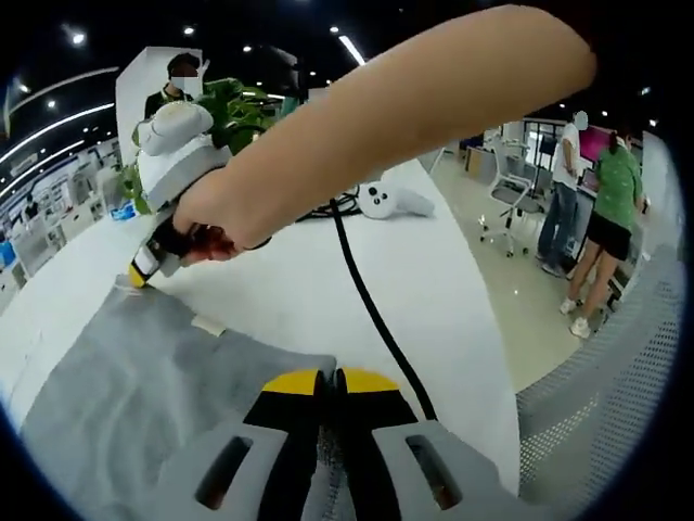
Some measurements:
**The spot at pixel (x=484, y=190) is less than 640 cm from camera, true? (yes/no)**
Yes.

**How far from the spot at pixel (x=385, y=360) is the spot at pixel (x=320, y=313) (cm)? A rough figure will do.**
7 cm.

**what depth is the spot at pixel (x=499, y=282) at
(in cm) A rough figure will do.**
157 cm.

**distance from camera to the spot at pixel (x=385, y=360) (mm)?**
162 mm.

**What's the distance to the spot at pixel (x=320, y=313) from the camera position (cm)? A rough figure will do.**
20 cm.

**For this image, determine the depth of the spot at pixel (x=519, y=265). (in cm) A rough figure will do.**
175 cm.

